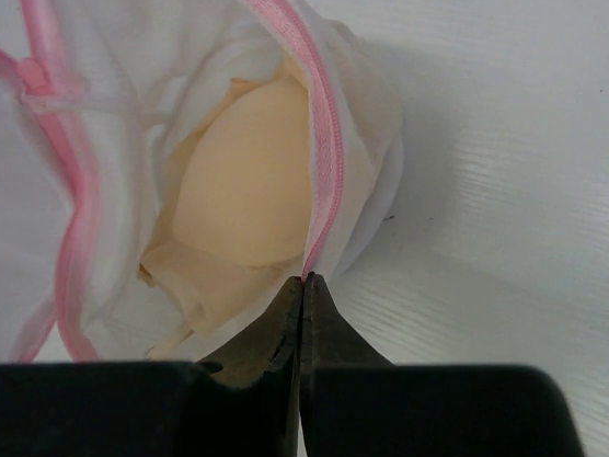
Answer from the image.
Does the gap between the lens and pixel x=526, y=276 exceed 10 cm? Yes
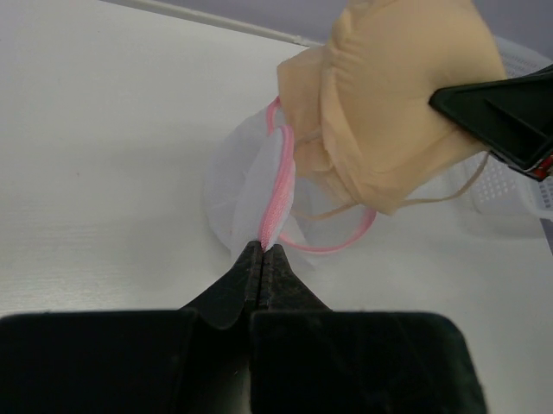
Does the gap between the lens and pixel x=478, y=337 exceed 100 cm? No
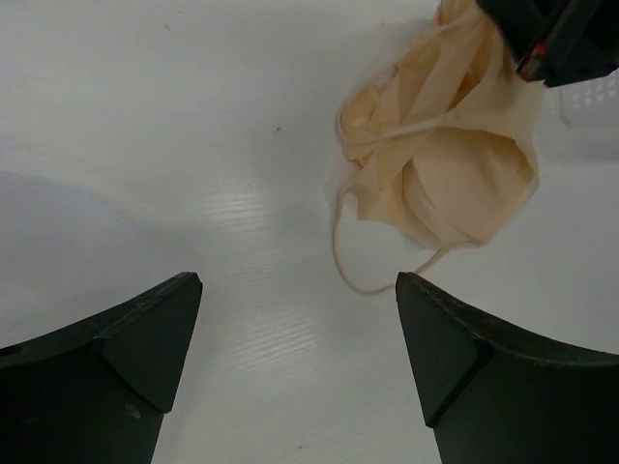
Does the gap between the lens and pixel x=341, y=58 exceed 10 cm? Yes
